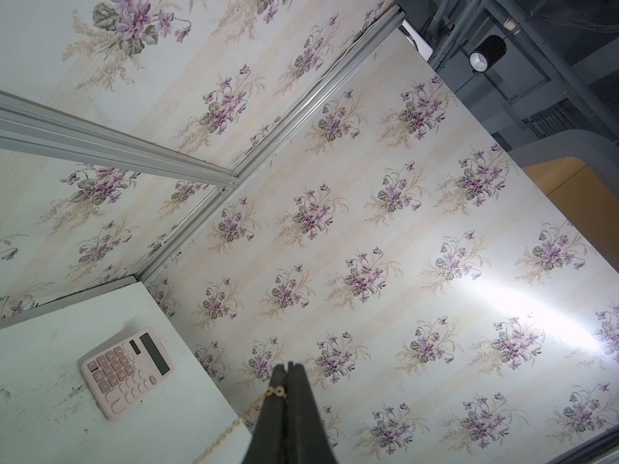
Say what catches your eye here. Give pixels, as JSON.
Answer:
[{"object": "necklace", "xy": [276, 391]}]

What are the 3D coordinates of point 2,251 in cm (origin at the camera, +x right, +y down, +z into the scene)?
(-43.9, 2.7, 33.7)

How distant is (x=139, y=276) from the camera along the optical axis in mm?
736

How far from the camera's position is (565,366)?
67.2cm

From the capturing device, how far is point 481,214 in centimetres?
67.5

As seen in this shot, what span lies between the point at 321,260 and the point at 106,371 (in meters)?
0.52

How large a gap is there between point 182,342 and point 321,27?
0.78 m

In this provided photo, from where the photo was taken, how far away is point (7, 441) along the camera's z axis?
0.34m

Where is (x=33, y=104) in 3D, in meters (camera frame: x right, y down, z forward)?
(-0.272, -0.117, 0.234)

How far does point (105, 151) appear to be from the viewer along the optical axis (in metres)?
0.28

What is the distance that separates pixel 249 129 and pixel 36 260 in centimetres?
45.7

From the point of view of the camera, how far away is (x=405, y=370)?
72.0 centimetres

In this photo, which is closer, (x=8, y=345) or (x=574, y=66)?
(x=8, y=345)

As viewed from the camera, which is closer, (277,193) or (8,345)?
(8,345)

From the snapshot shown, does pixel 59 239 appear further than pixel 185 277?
No

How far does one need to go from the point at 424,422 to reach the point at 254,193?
0.73m

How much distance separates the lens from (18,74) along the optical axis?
21.1 cm

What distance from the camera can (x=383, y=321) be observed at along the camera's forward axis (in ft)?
2.35
